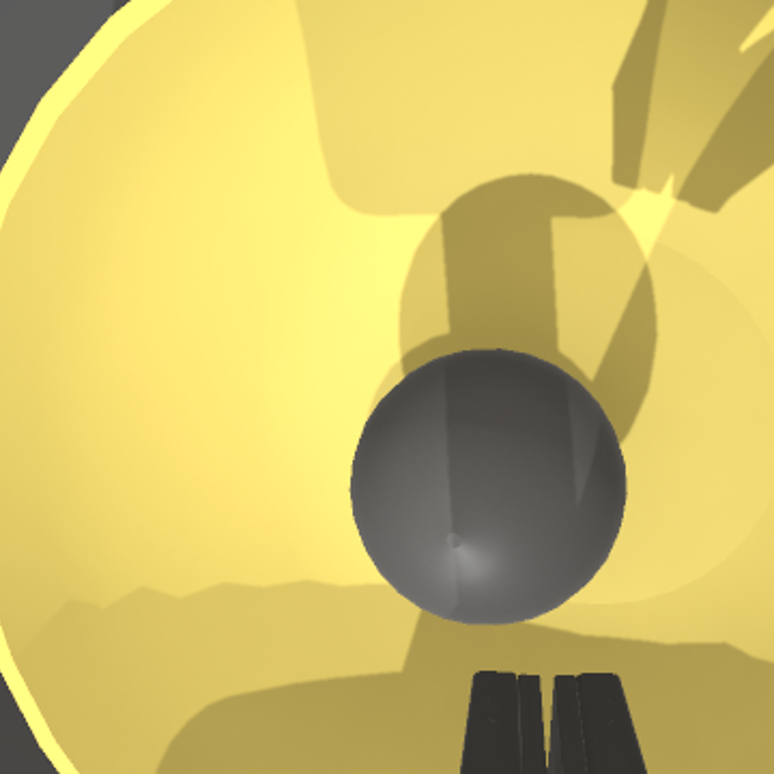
The lateral shift required before the jaws line up with the ball is 0.6 centimeters left.
Distance from the fingertips to the bowl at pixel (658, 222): 8.8 centimeters.
Seen from the wrist camera, the ball sits off the gripper axis vertically, at 1.1 centimeters up.
